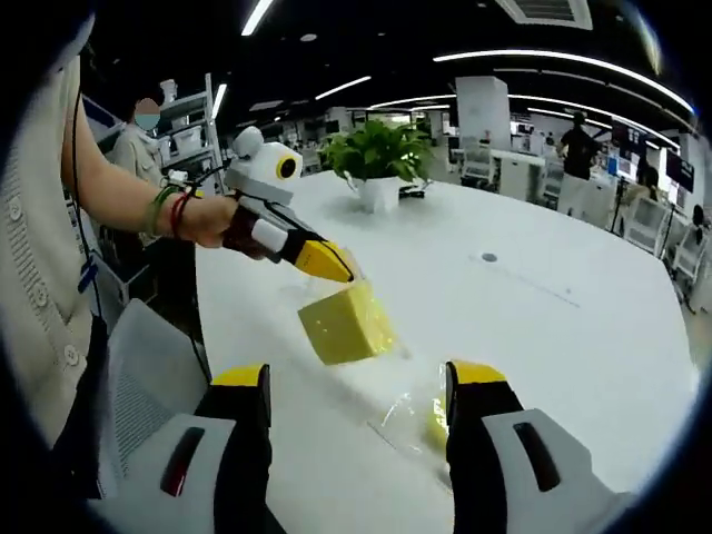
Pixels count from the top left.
* **the spot at <525, 184>/the spot at <434, 362> farther from lens:** spot at <525, 184>
* **the spot at <427, 229>/the spot at <282, 385> farther from lens:** spot at <427, 229>
* **the spot at <297, 246>/the spot at <388, 197> farther from lens:** spot at <388, 197>
* **camera depth of the spot at <363, 309> (millimetres):** 201
* **the spot at <525, 184> distance from the spot at <388, 197> (millimetres):** 2633
* **3D distance between the spot at <282, 385> and the spot at <363, 309> (millimetres):** 194
